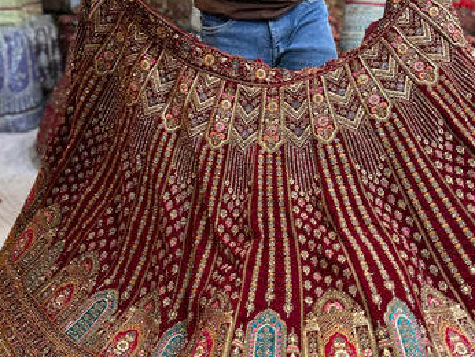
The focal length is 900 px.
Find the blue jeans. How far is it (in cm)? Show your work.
Location: (276, 36)
Edge pixels: (202, 36), (331, 36)
Apparent size = 331 - 202 = 129 px
Actual size ≈ 34.8 cm
Distance from the camera = focal length × actual size / apparent size = 900 × 34.8 / 129 = 242.8 cm
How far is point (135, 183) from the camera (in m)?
2.412
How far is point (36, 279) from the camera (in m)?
2.451
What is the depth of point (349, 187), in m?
2.230
